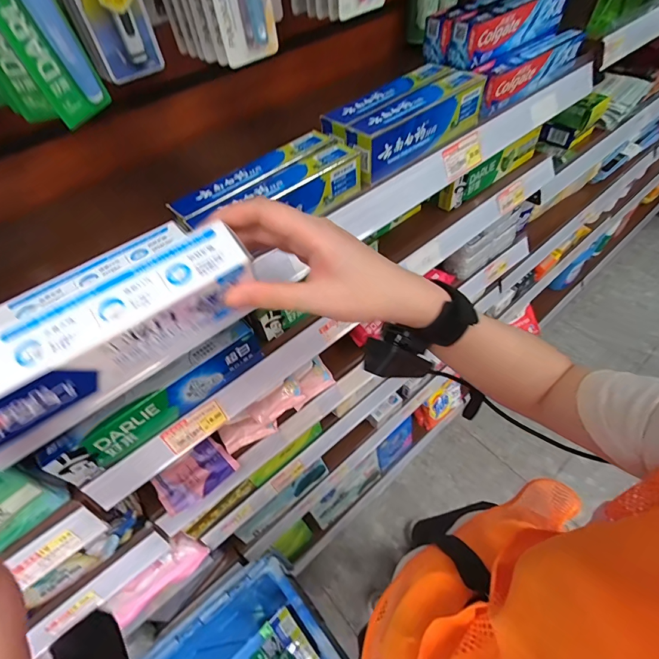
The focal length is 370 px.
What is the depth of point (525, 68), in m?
0.470
